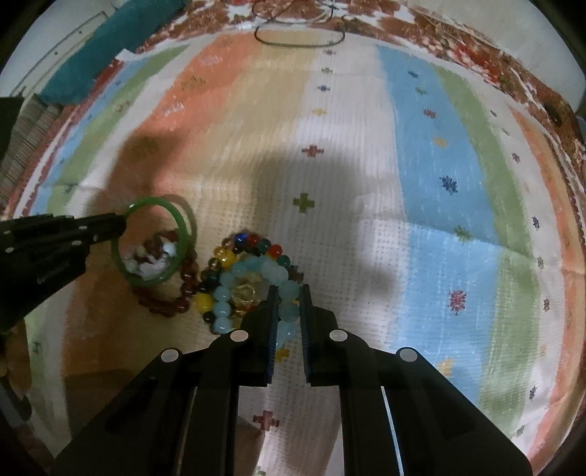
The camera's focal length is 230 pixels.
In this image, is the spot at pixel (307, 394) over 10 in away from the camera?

no

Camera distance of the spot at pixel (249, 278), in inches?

5.9

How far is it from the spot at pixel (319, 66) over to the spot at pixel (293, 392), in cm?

37.6

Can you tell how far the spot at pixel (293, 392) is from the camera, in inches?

5.2

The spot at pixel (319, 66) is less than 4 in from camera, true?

no

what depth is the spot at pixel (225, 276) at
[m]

0.153

